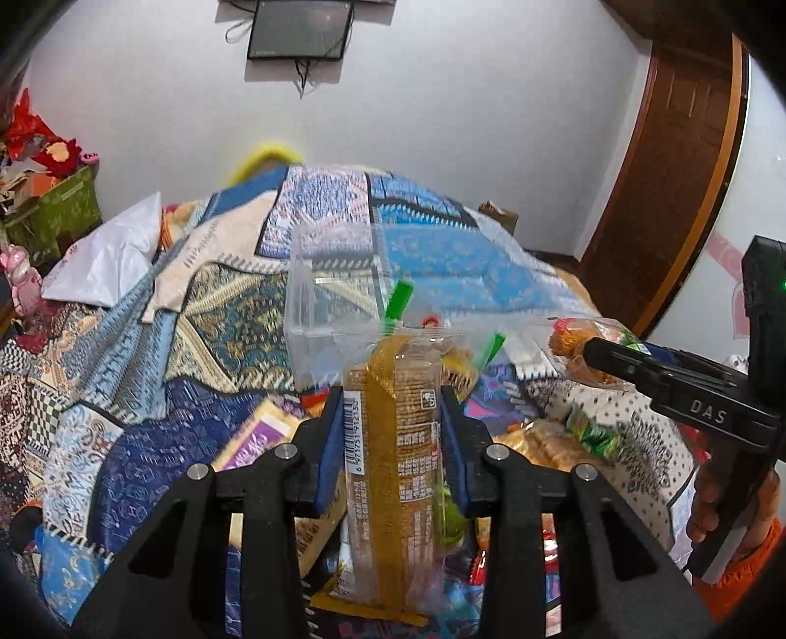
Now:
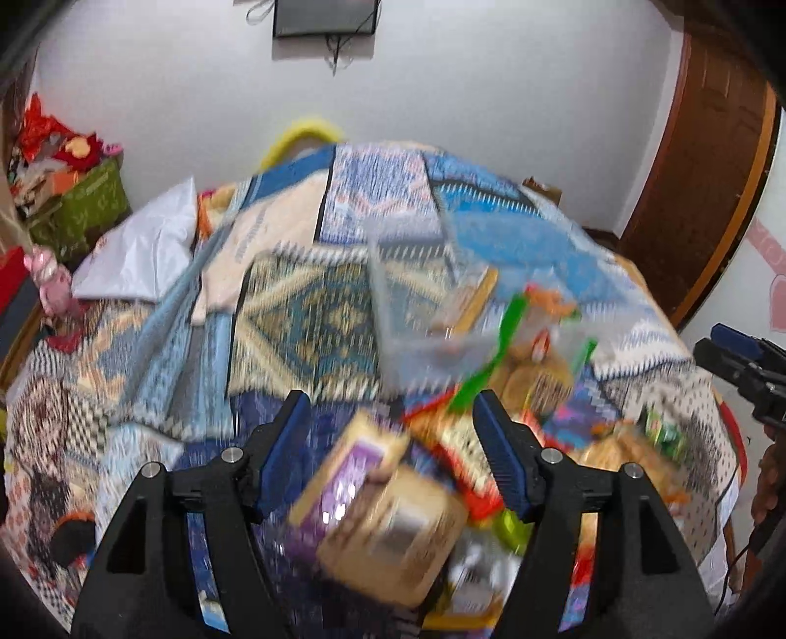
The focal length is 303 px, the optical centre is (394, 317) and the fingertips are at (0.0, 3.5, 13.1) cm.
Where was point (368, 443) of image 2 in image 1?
[270, 423]
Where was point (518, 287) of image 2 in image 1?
[442, 294]
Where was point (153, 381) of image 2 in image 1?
[103, 370]
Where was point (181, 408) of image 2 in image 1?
[126, 394]
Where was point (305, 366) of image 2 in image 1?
[232, 360]
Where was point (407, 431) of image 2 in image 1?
[308, 415]
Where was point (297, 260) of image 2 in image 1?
[238, 268]
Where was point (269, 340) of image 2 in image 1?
[204, 336]
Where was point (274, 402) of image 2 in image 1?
[200, 389]
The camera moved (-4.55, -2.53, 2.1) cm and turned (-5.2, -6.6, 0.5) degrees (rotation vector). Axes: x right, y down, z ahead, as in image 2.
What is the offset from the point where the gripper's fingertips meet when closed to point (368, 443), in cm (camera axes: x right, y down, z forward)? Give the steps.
Match in image 1: (270, 423)
Lens distortion: too large to triangulate
Depth ≈ 18.5 cm
Right of the camera ≈ -1.7 cm
Down from the camera ≈ 8.2 cm
From the fingertips = (right, down, depth) - fingertips = (-1.7, 8.2, 18.5) - (0.0, 3.5, 13.1) = (-1.7, 4.7, 5.4) cm
Between the fingers? no
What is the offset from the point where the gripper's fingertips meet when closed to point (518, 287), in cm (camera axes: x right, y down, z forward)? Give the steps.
Match in image 1: (442, 294)
Lens distortion: too large to triangulate
Depth ≈ 33.5 cm
Right of the camera ≈ 14.7 cm
Down from the camera ≈ -3.6 cm
From the fingertips = (right, down, depth) - fingertips = (14.7, -3.6, 33.5) - (0.0, 3.5, 13.1) = (14.7, -7.1, 20.4) cm
Between the fingers? no
